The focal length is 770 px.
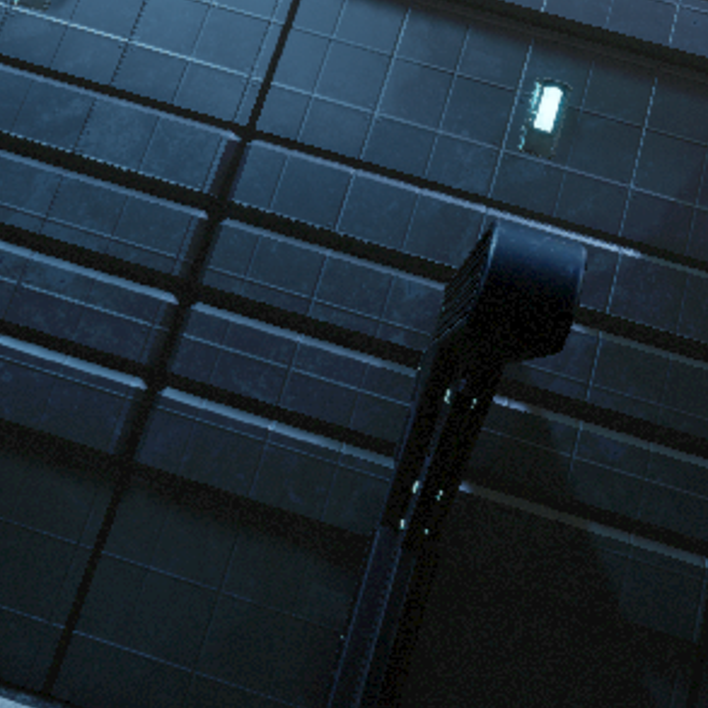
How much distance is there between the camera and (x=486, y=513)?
8105 mm

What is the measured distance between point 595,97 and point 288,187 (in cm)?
368

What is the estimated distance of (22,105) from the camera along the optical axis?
8.37 m

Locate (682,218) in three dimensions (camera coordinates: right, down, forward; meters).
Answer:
(3.68, -1.54, 8.36)

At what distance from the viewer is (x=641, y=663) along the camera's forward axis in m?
8.23

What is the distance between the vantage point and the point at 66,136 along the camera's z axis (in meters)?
8.35

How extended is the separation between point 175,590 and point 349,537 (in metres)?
1.80

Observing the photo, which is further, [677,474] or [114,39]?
[114,39]

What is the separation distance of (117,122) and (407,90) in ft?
10.8

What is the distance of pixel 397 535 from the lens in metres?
7.82

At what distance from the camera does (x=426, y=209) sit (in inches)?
324

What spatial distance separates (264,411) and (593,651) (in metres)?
4.01

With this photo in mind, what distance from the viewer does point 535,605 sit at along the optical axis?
8276mm

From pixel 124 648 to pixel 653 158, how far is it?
296 inches

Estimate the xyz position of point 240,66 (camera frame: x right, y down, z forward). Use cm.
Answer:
(-132, -336, 855)

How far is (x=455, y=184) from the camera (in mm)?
8443

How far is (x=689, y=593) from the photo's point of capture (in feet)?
26.4

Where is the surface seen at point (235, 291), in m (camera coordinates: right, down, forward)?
(-1.24, -0.72, 8.25)

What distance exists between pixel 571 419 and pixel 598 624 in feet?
6.49
